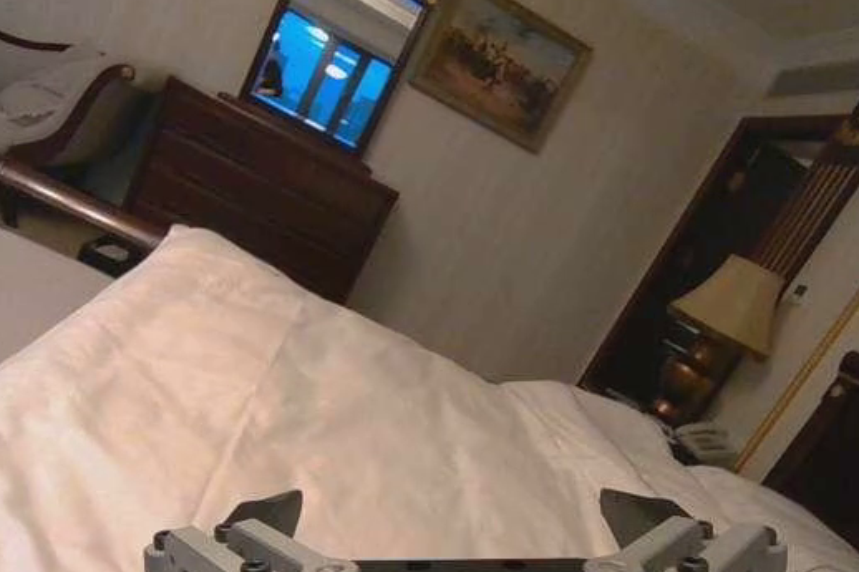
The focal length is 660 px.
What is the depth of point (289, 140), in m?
3.015
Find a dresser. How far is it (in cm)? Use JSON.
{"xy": [254, 196], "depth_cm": 307.7}
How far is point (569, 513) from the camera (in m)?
1.243
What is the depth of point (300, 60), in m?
3.337
